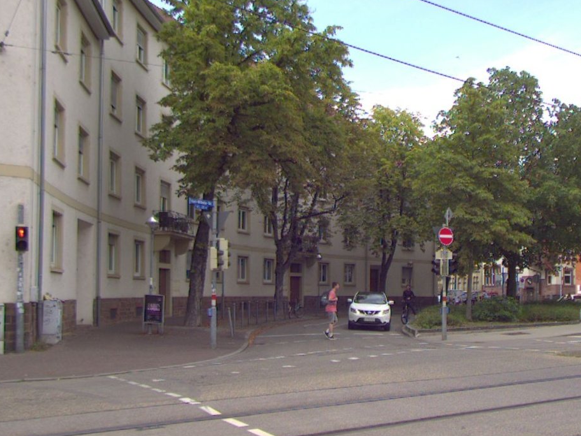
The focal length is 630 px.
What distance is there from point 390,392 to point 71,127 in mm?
15345

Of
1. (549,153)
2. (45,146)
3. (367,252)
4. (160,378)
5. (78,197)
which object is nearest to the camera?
(160,378)

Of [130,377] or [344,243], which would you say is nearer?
[130,377]

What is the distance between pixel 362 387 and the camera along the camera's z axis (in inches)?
364

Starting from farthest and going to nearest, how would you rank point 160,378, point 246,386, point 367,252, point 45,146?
point 367,252, point 45,146, point 160,378, point 246,386

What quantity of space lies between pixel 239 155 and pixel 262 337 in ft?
18.9

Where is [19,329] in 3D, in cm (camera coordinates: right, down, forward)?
(-619, 248, 1470)

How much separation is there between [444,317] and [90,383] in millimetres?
18705

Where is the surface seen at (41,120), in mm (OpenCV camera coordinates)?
(-6478, -2417, 17209)

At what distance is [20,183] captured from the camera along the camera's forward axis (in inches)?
591

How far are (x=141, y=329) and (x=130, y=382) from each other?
416 inches

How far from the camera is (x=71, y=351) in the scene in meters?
14.8

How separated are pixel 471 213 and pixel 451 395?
19848 millimetres

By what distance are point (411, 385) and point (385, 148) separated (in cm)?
3535

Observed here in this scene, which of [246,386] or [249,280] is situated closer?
[246,386]

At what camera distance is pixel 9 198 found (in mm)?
14890

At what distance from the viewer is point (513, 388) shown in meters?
9.00

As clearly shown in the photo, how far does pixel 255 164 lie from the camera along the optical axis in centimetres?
2044

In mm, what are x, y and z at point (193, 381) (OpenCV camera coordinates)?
(-1580, 2592, 10276)

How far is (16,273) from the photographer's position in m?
14.7

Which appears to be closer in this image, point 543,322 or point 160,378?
point 160,378

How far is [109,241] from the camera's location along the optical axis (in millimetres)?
25688

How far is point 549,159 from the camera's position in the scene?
3317 centimetres
